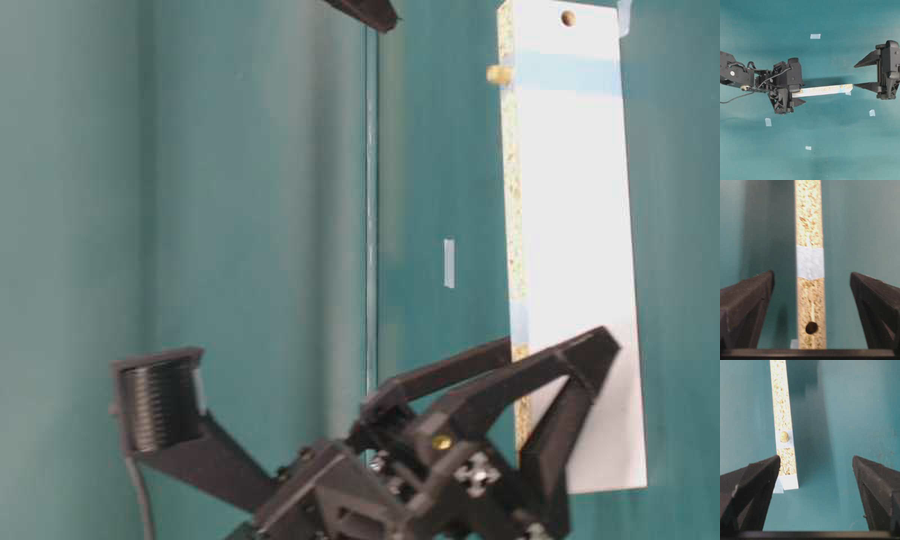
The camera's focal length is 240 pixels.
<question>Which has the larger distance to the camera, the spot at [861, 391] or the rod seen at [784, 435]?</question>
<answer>the spot at [861, 391]</answer>
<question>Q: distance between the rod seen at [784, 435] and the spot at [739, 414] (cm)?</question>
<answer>8.4 centimeters</answer>
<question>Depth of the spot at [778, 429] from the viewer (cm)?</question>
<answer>24.4 centimeters</answer>
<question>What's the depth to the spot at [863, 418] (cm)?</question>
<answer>30.6 centimeters</answer>
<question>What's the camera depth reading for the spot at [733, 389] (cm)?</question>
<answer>30.1 centimeters</answer>
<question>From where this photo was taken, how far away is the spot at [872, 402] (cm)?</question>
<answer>31.6 centimeters</answer>
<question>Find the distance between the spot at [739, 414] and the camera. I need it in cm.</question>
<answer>28.8 centimeters</answer>
